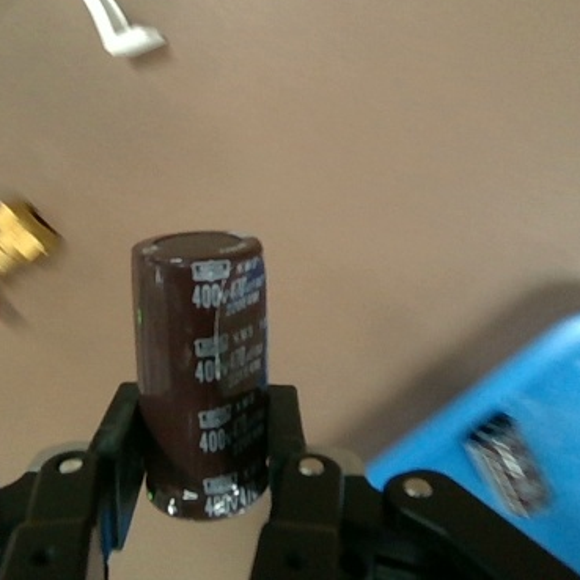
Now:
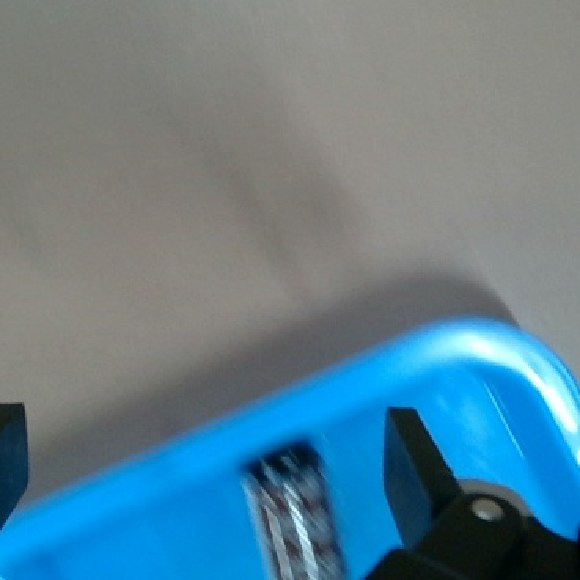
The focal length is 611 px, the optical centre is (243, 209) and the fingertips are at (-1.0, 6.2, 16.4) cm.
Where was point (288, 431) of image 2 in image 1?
[486, 408]
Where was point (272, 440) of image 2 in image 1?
[483, 416]
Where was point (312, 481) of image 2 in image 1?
[512, 434]
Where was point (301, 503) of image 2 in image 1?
[508, 449]
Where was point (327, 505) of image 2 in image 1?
[526, 447]
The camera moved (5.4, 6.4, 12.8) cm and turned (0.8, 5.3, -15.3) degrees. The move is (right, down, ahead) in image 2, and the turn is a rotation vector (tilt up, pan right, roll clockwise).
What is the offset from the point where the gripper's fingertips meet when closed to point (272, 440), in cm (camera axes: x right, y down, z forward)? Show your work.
Match in image 1: (483, 416)
Lens distortion: small
Corrected for the turn = (483, 416) rotated by (-0.8, -5.3, 15.3) degrees = (360, 467)
Disparity in x = 360 - 272 = 88 px
Pixels from centre = 360 - 243 = 117 px
Depth = (focal length * move right - pixels from centre * move ahead) / disparity = (611 * 5.4 - 117 * 12.8) / 88 = (3299.4 - 1497.6) / 88 = 1801.8 / 88 = 20.5 cm
Right of the camera = (x - centre x) * depth / focal length = (272 - 243) * 20.5 / 611 = 1.0 cm
Down from the camera = (y - centre y) * depth / focal length = (440 - 209) * 20.5 / 611 = 7.8 cm
Offset = (right, down, depth) - fingertips = (1.0, 7.8, 20.5) - (-1.0, 6.2, 16.4) = (2.0, 1.6, 4.1) cm
Between the fingers? no
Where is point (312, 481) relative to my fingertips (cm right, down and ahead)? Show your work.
Match in image 1: (512, 434)
Lens distortion: small
Corrected for the turn = (512, 434) rotated by (-0.8, -5.3, 15.3) degrees = (382, 491)
Disparity in x = 382 - 312 = 70 px
Pixels from centre = 382 - 243 = 139 px
Depth = (focal length * move right - pixels from centre * move ahead) / disparity = (611 * 5.4 - 139 * 12.8) / 70 = (3299.4 - 1779.2) / 70 = 1520.2 / 70 = 21.7 cm
Right of the camera = (x - centre x) * depth / focal length = (312 - 243) * 21.7 / 611 = 2.5 cm
Down from the camera = (y - centre y) * depth / focal length = (481 - 209) * 21.7 / 611 = 9.7 cm
Offset = (right, down, depth) - fingertips = (2.5, 9.7, 21.7) - (-1.0, 6.2, 16.4) = (3.5, 3.5, 5.3) cm
Between the fingers? no
